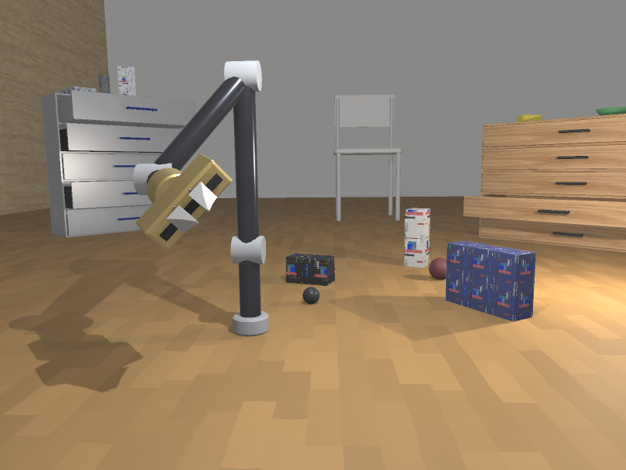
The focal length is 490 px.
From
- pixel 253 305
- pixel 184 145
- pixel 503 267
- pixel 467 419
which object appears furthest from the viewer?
pixel 503 267

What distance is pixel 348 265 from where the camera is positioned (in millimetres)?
1709

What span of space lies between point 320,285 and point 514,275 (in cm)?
55.1

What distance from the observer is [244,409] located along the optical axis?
688 mm

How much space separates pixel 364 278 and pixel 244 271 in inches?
23.49

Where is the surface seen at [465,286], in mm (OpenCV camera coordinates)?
(369, 124, 1178)

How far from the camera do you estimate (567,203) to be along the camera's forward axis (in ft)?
6.18

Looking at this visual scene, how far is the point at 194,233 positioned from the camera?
8.489 ft

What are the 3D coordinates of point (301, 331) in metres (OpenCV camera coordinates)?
(-0.024, 0.201, 1.014)

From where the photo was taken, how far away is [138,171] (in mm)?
855

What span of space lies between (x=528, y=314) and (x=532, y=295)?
43mm

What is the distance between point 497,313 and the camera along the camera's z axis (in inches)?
43.41

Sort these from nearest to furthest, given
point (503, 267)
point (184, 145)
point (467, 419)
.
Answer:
1. point (467, 419)
2. point (184, 145)
3. point (503, 267)

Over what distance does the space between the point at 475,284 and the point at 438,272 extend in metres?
0.29

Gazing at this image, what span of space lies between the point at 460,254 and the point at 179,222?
731mm

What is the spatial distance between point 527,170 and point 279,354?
169.5cm

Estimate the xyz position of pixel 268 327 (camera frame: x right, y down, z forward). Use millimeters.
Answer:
(-93, 191, 1013)

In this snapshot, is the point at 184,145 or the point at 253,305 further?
the point at 253,305

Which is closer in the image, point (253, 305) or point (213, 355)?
point (213, 355)

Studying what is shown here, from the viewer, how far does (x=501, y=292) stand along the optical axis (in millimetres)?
1089

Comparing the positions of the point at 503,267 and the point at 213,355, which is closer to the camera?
the point at 213,355

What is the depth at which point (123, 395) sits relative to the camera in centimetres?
73.2

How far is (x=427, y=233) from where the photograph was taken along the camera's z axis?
5.470ft
